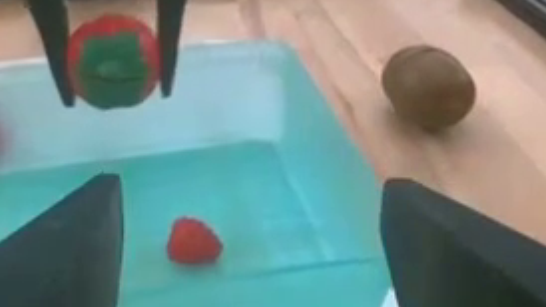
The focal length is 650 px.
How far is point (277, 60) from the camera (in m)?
0.387
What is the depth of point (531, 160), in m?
0.396
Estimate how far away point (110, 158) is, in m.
0.409
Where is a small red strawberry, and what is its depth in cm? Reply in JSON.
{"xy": [192, 240], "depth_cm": 31.4}
